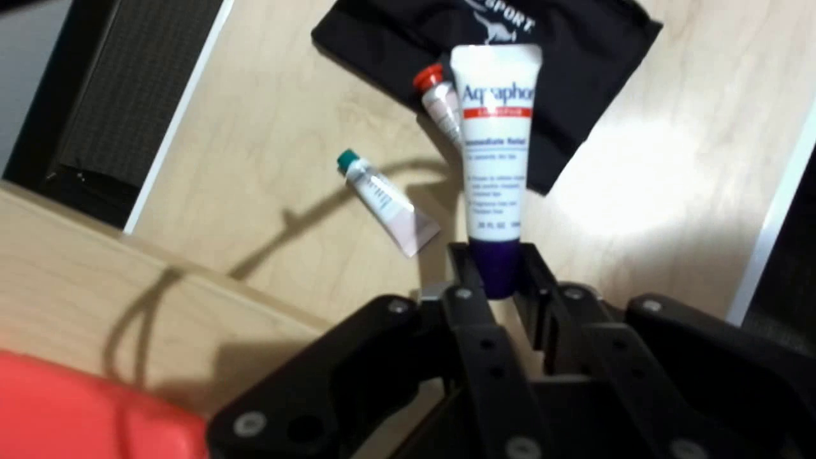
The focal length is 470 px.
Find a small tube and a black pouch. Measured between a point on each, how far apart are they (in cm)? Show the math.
Small tube: pixel (412, 228), depth: about 26.9 cm
Black pouch: pixel (386, 36), depth: about 27.9 cm
Gap across the image: about 11.6 cm
Depth gap = 27.9 - 26.9 = 1.0 cm
Straight-line distance = sqrt(gap across the image^2 + depth gap^2) = sqrt(11.6^2 + 1.0^2) = 11.6 cm
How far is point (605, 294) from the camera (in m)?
0.249
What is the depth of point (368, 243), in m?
0.275
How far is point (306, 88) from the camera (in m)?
0.289
